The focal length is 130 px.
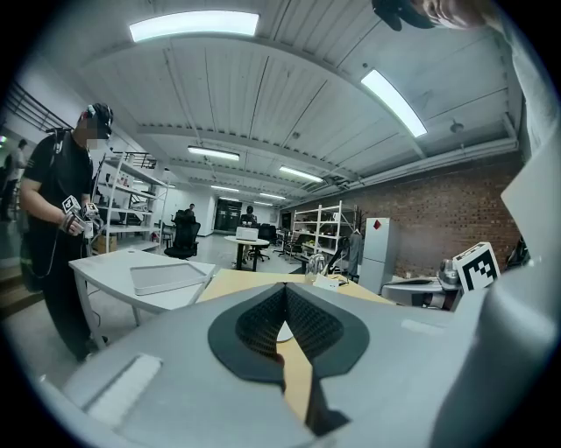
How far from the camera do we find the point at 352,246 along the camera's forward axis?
2.843 meters

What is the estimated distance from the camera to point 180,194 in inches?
189.91

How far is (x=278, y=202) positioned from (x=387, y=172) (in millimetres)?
4177

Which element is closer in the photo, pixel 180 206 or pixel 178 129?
pixel 178 129

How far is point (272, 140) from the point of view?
2.505 metres

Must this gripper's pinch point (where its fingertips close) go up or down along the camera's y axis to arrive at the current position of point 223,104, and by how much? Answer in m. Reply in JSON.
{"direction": "up", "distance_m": 1.874}

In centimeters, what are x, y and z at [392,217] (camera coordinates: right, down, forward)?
(247.1, -6.6, 250.4)

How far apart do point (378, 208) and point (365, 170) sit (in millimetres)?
1089

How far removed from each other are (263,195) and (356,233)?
3892 mm

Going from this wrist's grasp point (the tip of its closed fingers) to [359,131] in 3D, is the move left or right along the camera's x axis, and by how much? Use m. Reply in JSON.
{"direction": "right", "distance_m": 1.316}

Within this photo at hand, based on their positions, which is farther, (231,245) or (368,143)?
(231,245)

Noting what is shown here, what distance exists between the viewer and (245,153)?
10.253 ft

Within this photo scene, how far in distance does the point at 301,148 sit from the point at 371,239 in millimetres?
2419

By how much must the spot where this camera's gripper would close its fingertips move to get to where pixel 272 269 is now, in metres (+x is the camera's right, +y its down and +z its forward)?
(-0.284, 1.216, 3.139)

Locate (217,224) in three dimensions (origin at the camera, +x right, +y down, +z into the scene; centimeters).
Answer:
(-281.3, 17.6, 537.8)

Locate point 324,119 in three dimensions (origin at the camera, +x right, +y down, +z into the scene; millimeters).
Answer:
(666, -1618, 1763)

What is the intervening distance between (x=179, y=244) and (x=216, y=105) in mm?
2577

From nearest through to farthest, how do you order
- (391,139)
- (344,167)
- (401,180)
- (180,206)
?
(391,139), (401,180), (344,167), (180,206)

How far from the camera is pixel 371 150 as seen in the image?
227.3 cm

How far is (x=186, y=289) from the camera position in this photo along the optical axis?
499 mm

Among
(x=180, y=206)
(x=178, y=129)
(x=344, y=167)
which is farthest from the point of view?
(x=180, y=206)

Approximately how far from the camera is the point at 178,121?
71.30 inches

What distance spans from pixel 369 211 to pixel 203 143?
14.643 feet

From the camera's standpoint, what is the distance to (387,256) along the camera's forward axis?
2.082 meters

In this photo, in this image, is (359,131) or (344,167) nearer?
(359,131)

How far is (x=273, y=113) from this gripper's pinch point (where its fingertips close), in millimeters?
2424

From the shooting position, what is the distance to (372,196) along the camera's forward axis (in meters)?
3.059
